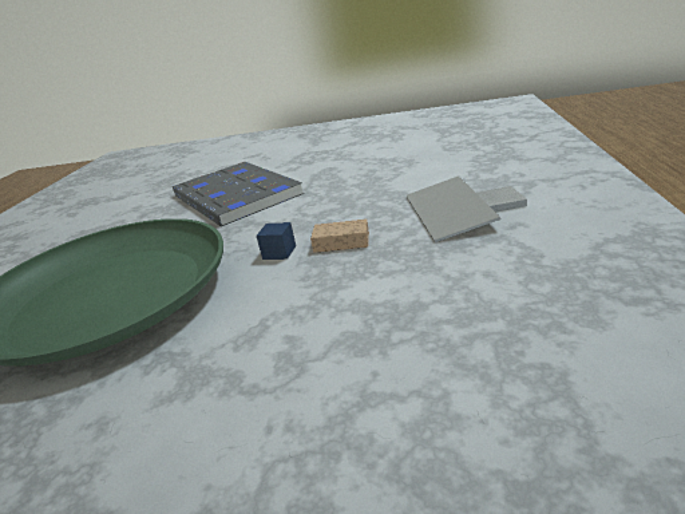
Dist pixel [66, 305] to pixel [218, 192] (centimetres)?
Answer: 27.6
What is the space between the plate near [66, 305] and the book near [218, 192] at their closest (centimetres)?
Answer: 4.8
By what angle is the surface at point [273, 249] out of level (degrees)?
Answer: 90
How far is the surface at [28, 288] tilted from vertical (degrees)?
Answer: 62
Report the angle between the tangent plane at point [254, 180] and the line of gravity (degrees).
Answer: 90
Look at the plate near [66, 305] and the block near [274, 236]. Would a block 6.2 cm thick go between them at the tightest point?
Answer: no
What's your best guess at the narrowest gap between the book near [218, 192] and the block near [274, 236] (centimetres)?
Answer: 11.1
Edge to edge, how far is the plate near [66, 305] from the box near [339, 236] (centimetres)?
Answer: 9.2
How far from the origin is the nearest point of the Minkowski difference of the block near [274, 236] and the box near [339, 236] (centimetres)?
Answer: 2.3
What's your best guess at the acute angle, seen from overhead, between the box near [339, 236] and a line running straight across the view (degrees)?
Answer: 4
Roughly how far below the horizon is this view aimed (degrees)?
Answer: 28
